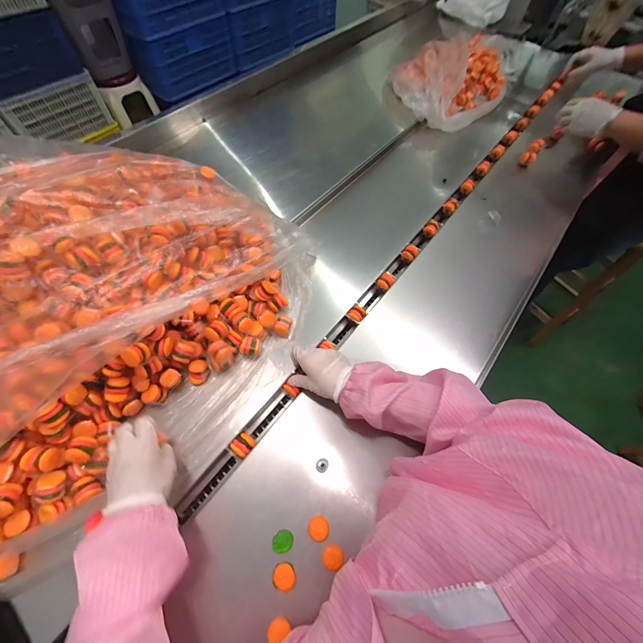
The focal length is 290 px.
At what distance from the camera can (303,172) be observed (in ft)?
8.237

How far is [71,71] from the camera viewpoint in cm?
146.3

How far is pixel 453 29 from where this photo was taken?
121.2cm

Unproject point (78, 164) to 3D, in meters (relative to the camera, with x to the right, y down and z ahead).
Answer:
(-0.434, -0.281, 0.518)

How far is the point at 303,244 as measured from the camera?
57.3cm

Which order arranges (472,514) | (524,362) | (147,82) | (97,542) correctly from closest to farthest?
1. (472,514)
2. (97,542)
3. (524,362)
4. (147,82)

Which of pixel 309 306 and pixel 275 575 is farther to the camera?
pixel 309 306

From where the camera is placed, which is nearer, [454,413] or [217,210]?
[454,413]

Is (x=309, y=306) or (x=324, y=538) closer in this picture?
(x=324, y=538)

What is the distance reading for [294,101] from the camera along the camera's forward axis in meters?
2.164

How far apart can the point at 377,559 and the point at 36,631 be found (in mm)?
462

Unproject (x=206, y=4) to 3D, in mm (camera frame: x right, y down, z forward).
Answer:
(-659, -1814, 1658)

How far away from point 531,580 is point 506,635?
33 millimetres

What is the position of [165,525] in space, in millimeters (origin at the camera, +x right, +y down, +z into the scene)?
(-170, 221, 314)

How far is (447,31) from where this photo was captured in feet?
4.043

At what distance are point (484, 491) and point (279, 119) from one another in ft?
8.994

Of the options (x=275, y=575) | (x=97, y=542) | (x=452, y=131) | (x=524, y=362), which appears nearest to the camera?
(x=97, y=542)

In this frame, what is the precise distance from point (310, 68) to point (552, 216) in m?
1.828

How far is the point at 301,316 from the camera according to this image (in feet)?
1.828

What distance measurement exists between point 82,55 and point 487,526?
237.2cm

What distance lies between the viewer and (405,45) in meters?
1.313

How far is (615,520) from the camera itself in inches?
7.72

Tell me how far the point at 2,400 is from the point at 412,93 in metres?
1.109
